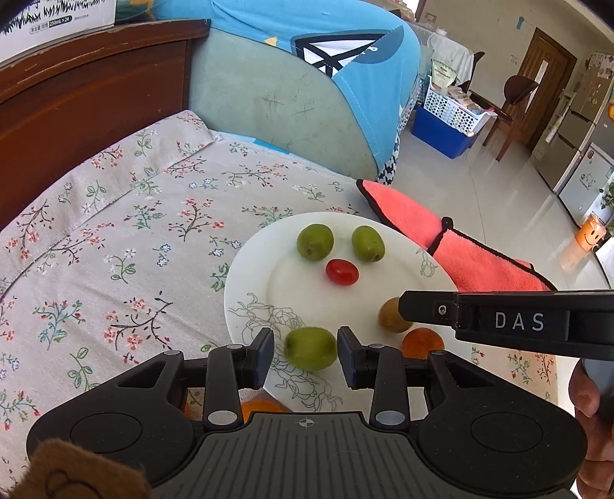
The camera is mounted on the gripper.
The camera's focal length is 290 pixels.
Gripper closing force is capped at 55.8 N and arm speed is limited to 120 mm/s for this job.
In this picture, how far from the camera is pixel <207, 174>? Measure in centimeters. -> ~31.4 cm
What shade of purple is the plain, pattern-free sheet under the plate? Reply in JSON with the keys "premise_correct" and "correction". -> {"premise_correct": false, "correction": "The sheet is not plain purple; it is whitish with a floral print."}
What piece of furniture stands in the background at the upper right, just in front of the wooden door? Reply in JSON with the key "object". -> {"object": "chair"}
Does the green fruit seen at <311, 348> sit beyond the 37 cm mark from the camera? -> No
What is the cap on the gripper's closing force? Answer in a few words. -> 55.8 N
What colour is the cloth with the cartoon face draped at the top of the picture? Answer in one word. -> Blue
How far from the camera would you say the cherry tomato seen at <342, 271> is? Measure in centimeters. -> ~22.9 cm
Report the depth value at the white plate seen at <299, 303>. Measure in centimeters. -> ~21.7 cm
